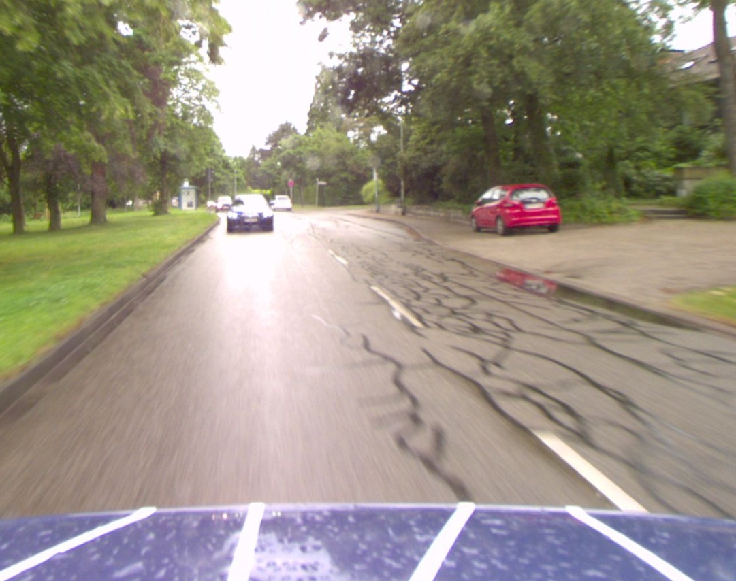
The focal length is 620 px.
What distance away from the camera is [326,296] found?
951 centimetres

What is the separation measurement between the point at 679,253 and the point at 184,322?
36.2 feet

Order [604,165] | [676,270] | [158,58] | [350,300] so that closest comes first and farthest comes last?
1. [350,300]
2. [676,270]
3. [158,58]
4. [604,165]

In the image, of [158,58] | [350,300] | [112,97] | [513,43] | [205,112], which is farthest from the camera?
[205,112]

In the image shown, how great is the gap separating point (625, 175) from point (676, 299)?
708 inches

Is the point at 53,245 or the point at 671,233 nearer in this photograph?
the point at 671,233

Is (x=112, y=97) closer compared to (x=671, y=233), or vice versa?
(x=112, y=97)

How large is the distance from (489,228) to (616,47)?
6.26m

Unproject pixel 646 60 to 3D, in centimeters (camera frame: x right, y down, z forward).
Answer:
(796, -687, 1921)

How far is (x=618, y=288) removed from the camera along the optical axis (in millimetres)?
11089

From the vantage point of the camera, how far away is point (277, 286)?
34.7 ft

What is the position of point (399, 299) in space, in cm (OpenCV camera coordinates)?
(37, 10, 957)

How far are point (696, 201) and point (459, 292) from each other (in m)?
14.3

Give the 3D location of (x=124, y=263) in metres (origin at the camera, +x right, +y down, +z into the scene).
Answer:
(-5.21, -0.54, 12.48)

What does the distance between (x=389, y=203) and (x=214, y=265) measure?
3097 centimetres

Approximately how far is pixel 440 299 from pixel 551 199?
1049cm

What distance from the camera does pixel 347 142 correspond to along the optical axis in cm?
6262

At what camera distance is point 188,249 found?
16.2 meters

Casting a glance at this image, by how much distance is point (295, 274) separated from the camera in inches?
462

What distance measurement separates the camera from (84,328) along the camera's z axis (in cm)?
675

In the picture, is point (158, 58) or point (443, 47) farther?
point (158, 58)

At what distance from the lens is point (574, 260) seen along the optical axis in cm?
1435

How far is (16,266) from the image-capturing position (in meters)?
13.5
